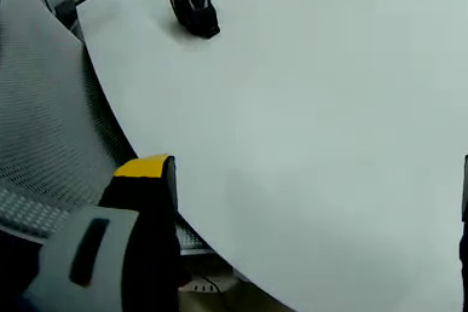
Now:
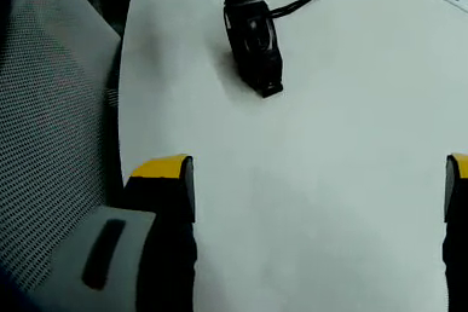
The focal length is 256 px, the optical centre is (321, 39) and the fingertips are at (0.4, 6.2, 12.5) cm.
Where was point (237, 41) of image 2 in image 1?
[182, 4]
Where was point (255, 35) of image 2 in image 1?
out of view
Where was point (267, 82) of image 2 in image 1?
[208, 28]
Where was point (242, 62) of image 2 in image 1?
[187, 19]
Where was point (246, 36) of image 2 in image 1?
out of view
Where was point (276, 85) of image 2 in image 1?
[215, 27]
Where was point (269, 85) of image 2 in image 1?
[211, 29]
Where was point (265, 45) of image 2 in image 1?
[203, 1]
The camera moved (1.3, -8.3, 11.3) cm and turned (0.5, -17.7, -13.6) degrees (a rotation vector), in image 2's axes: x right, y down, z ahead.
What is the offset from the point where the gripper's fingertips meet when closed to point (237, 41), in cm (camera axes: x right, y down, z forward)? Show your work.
Match in image 1: (182, 4)
Lens distortion: too large to triangulate
Depth by eye ≈ 25.9 cm
Right of the camera ≈ -8.8 cm
Down from the camera ≈ 0.3 cm
Offset = (right, down, depth) - fingertips = (-8.8, 0.3, 25.9) - (0.4, 6.2, 12.5) = (-9.2, -5.9, 13.4) cm
Between the fingers? no
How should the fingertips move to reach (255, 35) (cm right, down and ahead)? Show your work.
Match in image 1: out of view, so can't triangulate
Depth by eye ≈ 24.5 cm
Right of the camera = (x - centre x) · depth / focal length = (255 - 321) · 24.5 / 256 = -6.3 cm
Down from the camera = (y - centre y) · depth / focal length = (35 - 39) · 24.5 / 256 = -0.4 cm
Offset = (right, down, depth) - fingertips = (-6.3, -0.4, 24.5) - (0.4, 6.2, 12.5) = (-6.7, -6.6, 12.0) cm
Between the fingers? no
